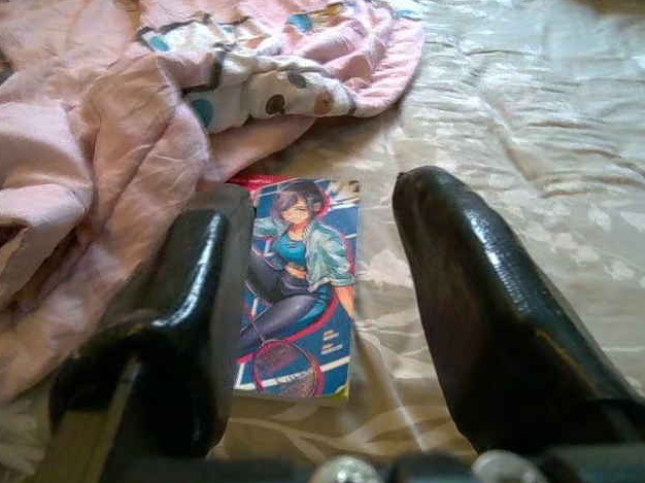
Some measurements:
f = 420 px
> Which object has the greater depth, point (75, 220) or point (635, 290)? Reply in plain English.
Of point (75, 220) and point (635, 290), the one sitting further away is point (635, 290).
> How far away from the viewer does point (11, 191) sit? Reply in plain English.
From the lens, point (11, 191) is about 10.5 inches away.
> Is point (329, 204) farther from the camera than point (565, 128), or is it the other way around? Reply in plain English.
When point (329, 204) and point (565, 128) are compared by camera distance, the farther is point (565, 128).
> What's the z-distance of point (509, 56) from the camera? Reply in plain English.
Point (509, 56) appears at a camera distance of 25.4 inches.
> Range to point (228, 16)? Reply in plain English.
From the lens, point (228, 16) is about 24.3 inches away.
